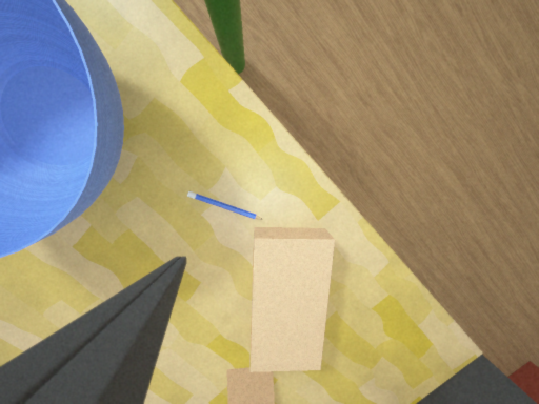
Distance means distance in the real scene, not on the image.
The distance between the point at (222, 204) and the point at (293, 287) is 15.1 cm.
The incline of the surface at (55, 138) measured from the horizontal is 0 deg.
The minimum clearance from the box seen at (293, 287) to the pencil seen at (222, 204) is 1.3 cm.
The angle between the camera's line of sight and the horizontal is 76 deg.
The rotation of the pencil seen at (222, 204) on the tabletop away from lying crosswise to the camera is 21 deg.
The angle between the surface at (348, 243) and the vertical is 90 deg.
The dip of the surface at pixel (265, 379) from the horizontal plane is 18 deg.
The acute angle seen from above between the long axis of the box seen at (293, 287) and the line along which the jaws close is 89 deg.
